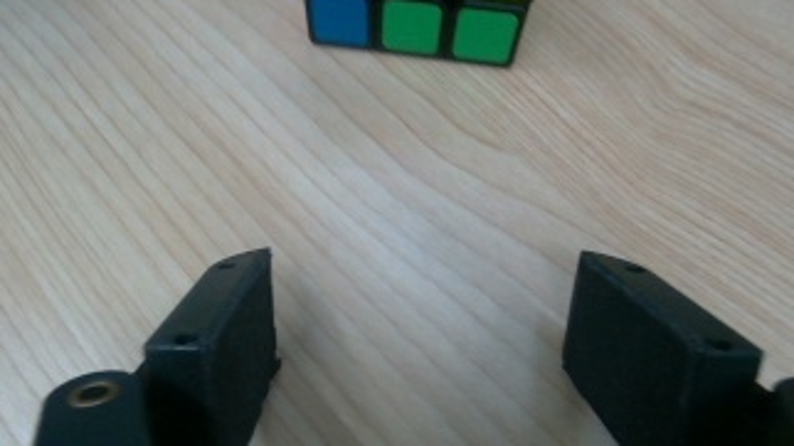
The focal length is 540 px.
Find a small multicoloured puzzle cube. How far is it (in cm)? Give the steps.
Location: (430, 16)
Edge pixels: (309, 19), (523, 19)
Span in the image = 523 - 309 = 214 px
Physical span ≈ 5.4 cm
Depth = focal length · physical span / span in the image = 540 · 5.4 / 214 = 13.6 cm
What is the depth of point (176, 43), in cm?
14.8
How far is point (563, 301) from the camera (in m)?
0.112
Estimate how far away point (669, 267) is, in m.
0.115
